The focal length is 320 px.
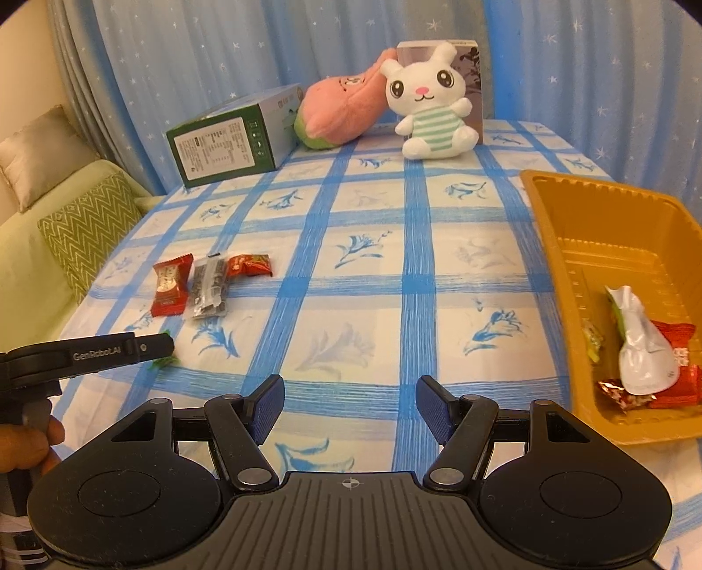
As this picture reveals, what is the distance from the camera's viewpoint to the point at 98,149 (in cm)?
105.7

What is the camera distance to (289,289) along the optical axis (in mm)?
309

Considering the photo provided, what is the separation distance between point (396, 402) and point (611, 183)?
0.31 meters

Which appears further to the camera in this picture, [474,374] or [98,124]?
[98,124]

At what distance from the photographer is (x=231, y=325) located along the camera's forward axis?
0.947 ft

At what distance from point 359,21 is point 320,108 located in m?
0.36

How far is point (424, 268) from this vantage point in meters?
0.30

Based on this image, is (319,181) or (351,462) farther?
(319,181)

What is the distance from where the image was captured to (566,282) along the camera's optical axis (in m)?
0.17

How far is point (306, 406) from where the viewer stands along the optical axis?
22.1cm

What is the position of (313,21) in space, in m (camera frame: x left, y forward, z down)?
(0.085, 0.577, -0.685)

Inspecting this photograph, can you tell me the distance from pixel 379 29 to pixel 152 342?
81.7 cm

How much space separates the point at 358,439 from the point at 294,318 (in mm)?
124

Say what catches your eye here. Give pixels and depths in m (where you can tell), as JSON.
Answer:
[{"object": "blue-checked table", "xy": [360, 307], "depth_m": 0.278}, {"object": "orange tray", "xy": [553, 228]}]

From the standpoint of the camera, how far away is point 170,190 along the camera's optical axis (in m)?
1.21

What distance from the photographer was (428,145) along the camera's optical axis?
0.43 meters

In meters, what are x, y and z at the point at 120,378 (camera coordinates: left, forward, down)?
(0.224, 0.262, 0.073)

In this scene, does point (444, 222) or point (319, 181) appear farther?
point (319, 181)
